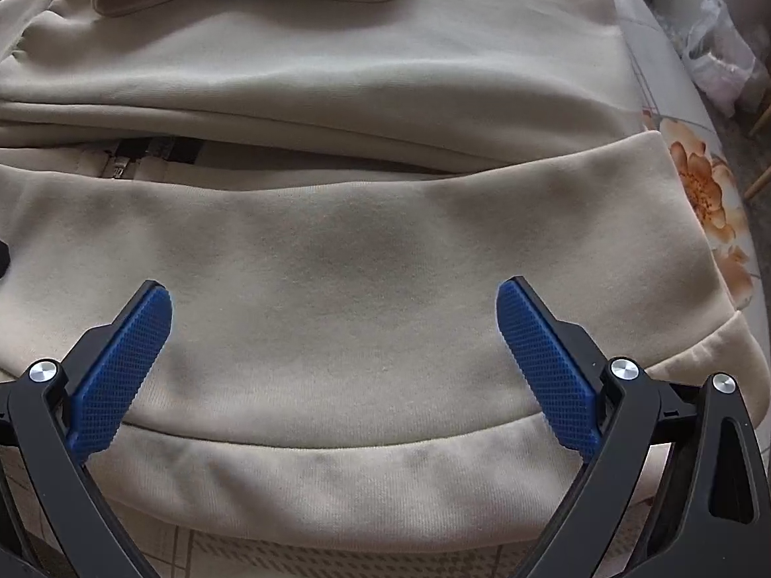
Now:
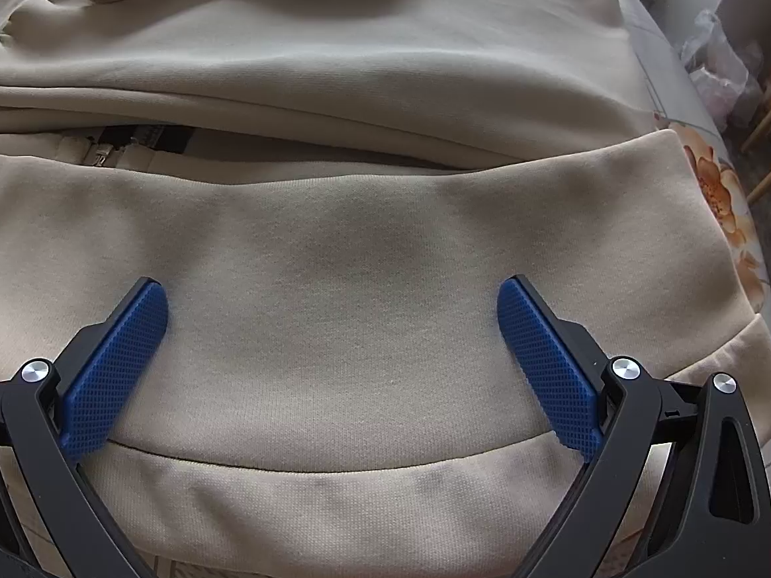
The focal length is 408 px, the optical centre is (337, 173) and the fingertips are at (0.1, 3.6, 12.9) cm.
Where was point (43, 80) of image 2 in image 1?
[60, 96]
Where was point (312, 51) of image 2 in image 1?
[310, 64]
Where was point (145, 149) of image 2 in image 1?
[159, 160]
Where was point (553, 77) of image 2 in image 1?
[539, 82]
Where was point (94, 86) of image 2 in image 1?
[110, 103]
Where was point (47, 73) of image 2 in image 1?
[64, 89]
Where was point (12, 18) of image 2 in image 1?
[25, 34]
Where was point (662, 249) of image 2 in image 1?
[643, 247]
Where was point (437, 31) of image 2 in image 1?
[427, 39]
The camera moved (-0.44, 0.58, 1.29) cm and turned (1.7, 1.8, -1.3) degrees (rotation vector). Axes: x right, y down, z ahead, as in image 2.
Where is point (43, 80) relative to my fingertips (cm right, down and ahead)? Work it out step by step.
Same point in image 1: (60, 96)
Lens distortion: too large to triangulate
Estimated depth: about 13.8 cm
Right of the camera: about -12.6 cm
Down from the camera: about -4.0 cm
Offset = (right, down, depth) - fingertips = (-12.6, -4.0, 13.8) - (0.1, 3.6, 12.9) = (-12.7, -7.6, 0.9) cm
If I closed now, would that point be between the fingertips? no
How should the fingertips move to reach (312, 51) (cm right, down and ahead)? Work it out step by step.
Same point in image 1: (310, 64)
Lens distortion: small
Without the rotation = (310, 64) rotated by (-1.7, -1.8, 1.3) degrees = (300, 76)
Disparity in y = 76 - 51 = 25 px
Pixels from centre = 76 - 173 = -97 px
Depth = (focal length * move down - pixels from centre * move ahead) / disparity = (408 * 0.58 - (-97) * 1.29) / 25 = (236.64 - (-125.13)) / 25 = 361.77 / 25 = 14.5 cm
Right of the camera: about -0.9 cm
Down from the camera: about -4.5 cm
Offset = (right, down, depth) - fingertips = (-0.9, -4.5, 14.5) - (0.1, 3.6, 12.9) = (-1.0, -8.1, 1.6) cm
If I closed now, would that point be between the fingertips? no
